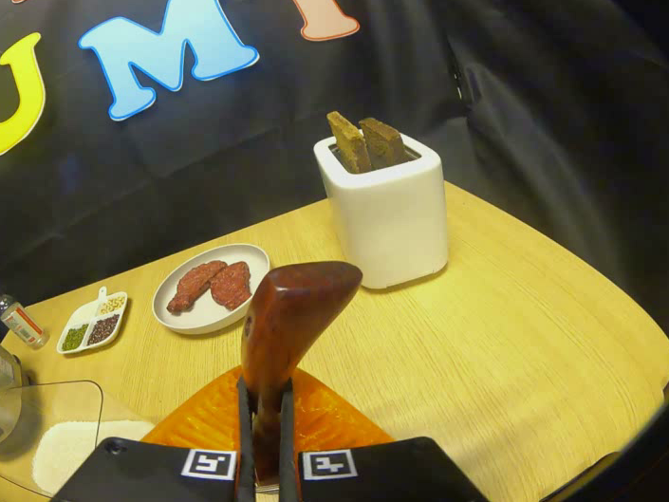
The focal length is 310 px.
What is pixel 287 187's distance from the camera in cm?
67.7

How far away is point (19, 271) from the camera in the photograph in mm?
502

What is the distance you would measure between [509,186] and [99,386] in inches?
37.27

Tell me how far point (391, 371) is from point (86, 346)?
465 millimetres

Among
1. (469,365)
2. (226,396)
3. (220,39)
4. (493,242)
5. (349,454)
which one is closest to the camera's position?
(349,454)

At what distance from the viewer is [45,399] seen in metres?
0.26

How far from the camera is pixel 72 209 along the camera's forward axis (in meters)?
0.52

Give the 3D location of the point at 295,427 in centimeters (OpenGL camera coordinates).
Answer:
(-1.0, -6.9, -8.8)

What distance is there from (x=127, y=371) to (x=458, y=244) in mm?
497

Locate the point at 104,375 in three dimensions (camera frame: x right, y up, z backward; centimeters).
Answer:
(-31.7, -21.6, -31.3)

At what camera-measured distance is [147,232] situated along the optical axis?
0.61 m

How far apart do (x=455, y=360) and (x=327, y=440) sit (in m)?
0.22

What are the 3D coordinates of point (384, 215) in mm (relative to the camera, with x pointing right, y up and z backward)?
(51, 39, -299)

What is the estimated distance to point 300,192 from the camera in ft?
2.27

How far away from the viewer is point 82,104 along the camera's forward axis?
0.42m

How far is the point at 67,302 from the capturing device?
1.686 ft

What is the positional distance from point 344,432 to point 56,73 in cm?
84.7

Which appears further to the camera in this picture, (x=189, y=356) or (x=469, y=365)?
(x=189, y=356)

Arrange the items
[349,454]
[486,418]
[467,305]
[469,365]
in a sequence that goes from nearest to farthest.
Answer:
[349,454] < [486,418] < [469,365] < [467,305]

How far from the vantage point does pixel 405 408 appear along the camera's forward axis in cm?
23.1

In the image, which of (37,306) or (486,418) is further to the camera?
(37,306)

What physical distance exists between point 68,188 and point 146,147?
234 mm

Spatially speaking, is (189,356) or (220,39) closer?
(189,356)
